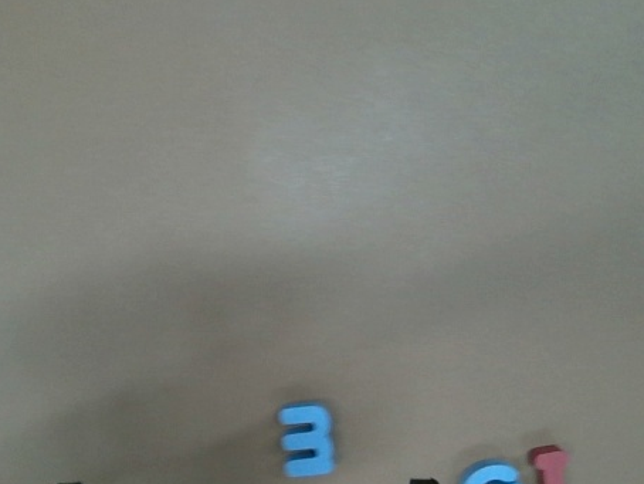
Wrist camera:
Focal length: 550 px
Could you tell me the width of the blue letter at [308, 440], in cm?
2.6 cm.
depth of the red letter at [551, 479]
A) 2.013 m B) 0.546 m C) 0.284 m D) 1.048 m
C
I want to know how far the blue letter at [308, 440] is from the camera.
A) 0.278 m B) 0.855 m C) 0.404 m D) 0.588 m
A
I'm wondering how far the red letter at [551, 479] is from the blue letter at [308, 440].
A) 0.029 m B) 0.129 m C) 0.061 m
B
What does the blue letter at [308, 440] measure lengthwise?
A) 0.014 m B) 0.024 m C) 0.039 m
C
